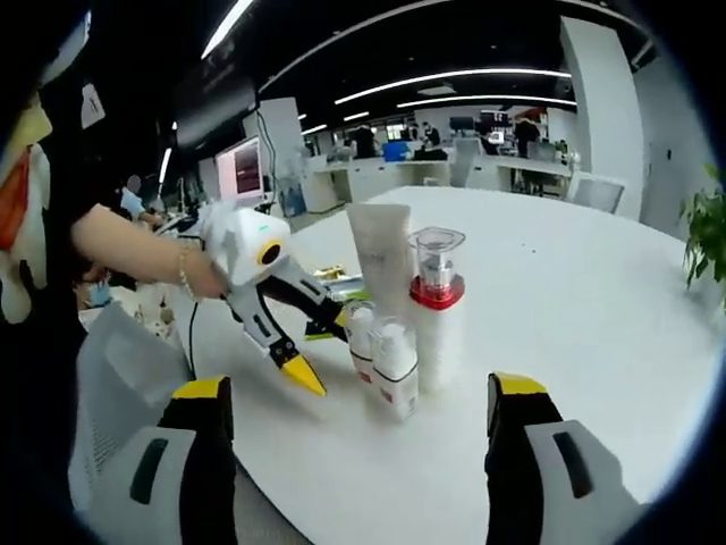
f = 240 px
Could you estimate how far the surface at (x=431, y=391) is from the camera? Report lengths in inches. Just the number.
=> 9.1
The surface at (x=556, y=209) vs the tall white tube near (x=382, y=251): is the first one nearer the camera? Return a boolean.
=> false
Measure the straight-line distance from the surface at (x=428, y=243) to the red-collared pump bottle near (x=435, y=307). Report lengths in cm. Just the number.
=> 4.7
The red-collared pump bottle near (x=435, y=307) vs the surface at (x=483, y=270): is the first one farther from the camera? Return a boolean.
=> false
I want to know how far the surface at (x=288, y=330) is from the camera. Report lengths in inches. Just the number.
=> 14.5
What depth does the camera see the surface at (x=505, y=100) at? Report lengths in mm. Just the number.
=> 3551
